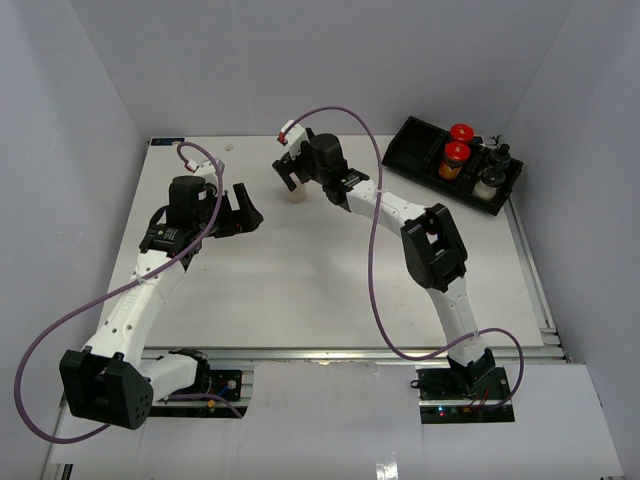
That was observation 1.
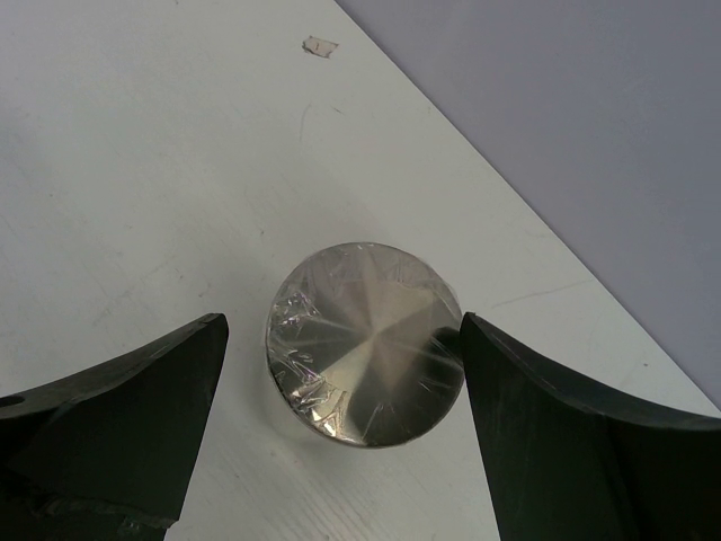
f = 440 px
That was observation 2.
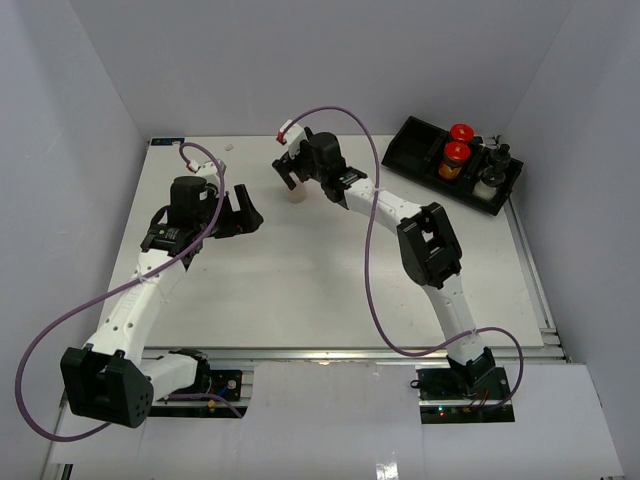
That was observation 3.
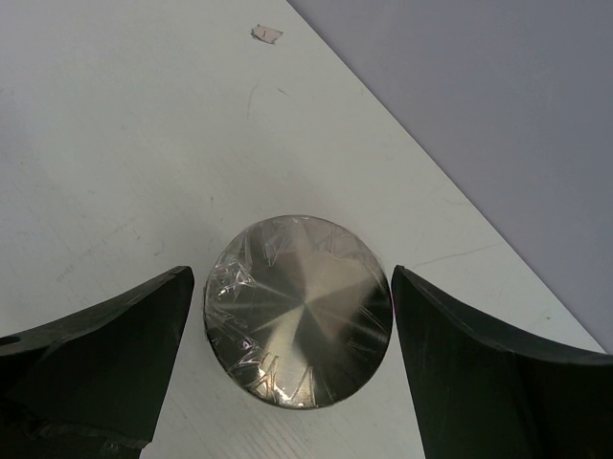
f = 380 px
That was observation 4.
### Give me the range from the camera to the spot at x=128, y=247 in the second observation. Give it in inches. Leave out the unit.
11.3

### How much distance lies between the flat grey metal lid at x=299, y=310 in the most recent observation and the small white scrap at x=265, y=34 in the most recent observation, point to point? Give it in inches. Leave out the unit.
13.2

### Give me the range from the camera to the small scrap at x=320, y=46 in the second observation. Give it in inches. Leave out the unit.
15.3

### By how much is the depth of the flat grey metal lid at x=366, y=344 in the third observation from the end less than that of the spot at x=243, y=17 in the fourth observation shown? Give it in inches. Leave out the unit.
9.2

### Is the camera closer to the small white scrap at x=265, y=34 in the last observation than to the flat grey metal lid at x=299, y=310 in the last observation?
No

